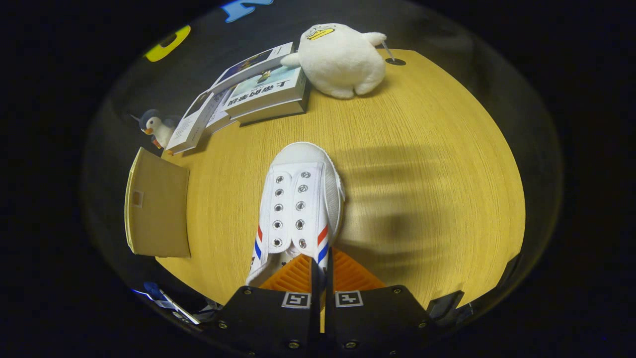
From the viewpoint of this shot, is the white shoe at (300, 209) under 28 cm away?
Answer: Yep
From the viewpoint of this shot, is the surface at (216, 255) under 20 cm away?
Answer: Nope
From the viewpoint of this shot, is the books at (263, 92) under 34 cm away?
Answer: Yep
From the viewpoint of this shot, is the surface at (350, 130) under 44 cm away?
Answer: Yep
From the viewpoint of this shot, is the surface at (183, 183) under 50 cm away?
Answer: Yep
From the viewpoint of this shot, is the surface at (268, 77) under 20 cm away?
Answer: Nope
